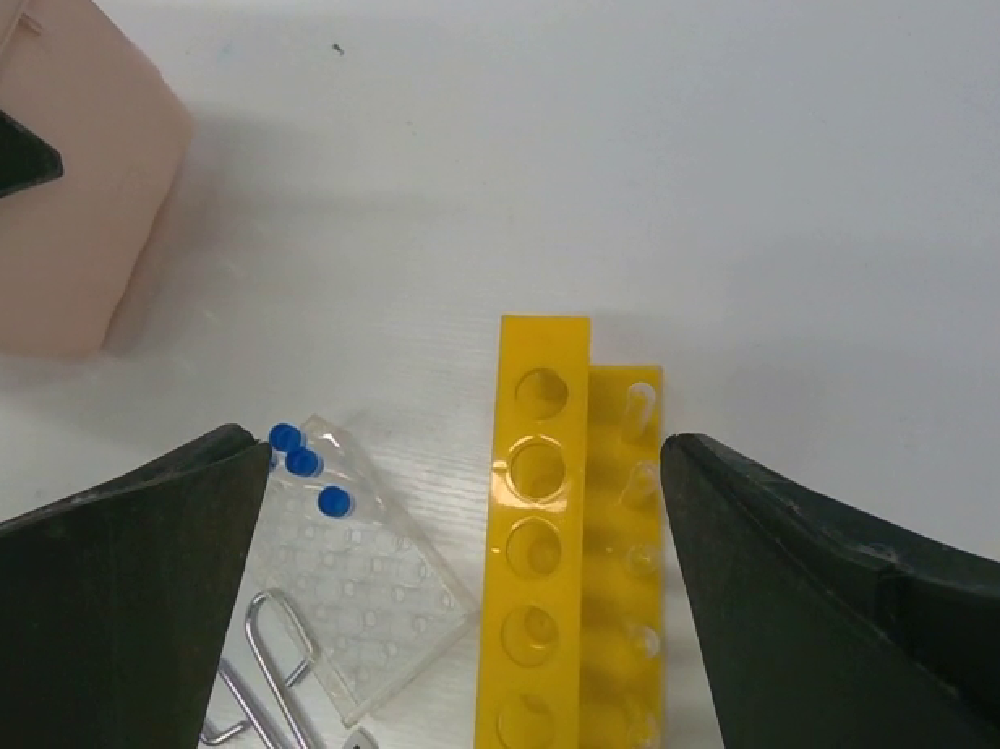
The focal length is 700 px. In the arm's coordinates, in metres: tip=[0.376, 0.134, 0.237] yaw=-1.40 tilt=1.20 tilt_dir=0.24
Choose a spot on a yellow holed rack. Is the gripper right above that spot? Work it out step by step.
Yellow holed rack: pixel (569, 684)
Where the gripper would land: (520, 511)
Error right in the picture ~ 0.017 m
Error up in the picture ~ -0.064 m
Picture right, in the arm's axes = (cos(yaw), sin(yaw)) = (cos(-1.40), sin(-1.40)) = (0.170, -0.985)
Picture up, in the arm's axes = (-sin(yaw), cos(yaw)) = (0.985, 0.170)
Move = error right * picture right + error up * picture up = 0.017 * (0.170, -0.985) + (-0.064) * (0.985, 0.170) = (-0.060, -0.028) m
New position = tip + move = (0.376, 0.134) + (-0.060, -0.028) = (0.316, 0.106) m
Distance to move = sqrt((-0.060)**2 + (-0.028)**2) = 0.066 m
Lined up (within 0.02 m)? 0.066 >= 0.02, so no
